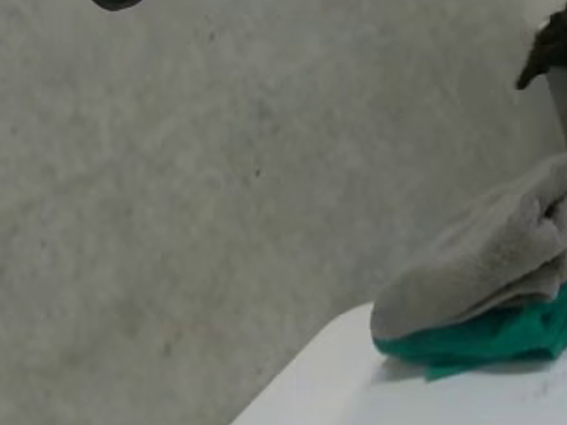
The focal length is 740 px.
Query: How much distance lies between the spot at (485, 175) and the spot at (541, 107), point to point, in centimeters?
Result: about 35.2cm
Query: Determine whether the spot at (427, 360) is positioned at a distance of less than 100cm from the camera.
Result: yes
Query: What's the camera depth reading for the spot at (541, 107), in centimeters?
Result: about 155.4cm
Query: Give an estimate of the distance between the spot at (444, 85) and the spot at (23, 173). Answer in centimeters.
Result: about 79.4cm
Query: What distance is the spot at (485, 175) from the camera at, in centimeters?
Result: about 131.3cm
Query: how far away is the spot at (23, 173) from the camera in this shot
Answer in centimeters.
Result: about 73.0cm
